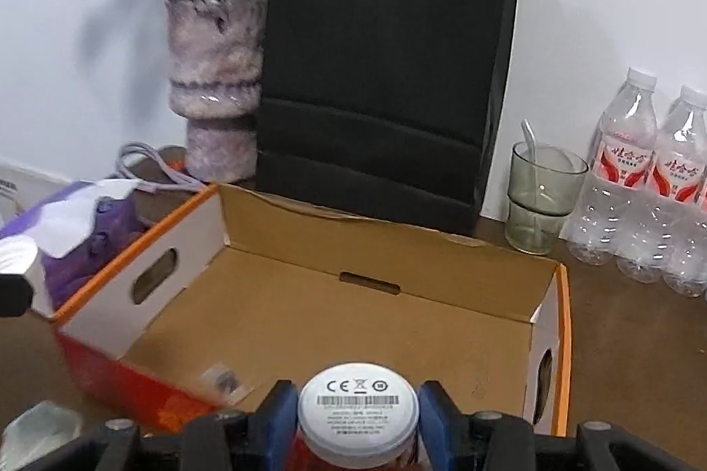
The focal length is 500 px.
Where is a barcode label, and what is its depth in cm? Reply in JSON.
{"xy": [373, 398], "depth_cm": 14.0}
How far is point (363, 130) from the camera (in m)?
0.495
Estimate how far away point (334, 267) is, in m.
0.468
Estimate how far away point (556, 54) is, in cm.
47.2
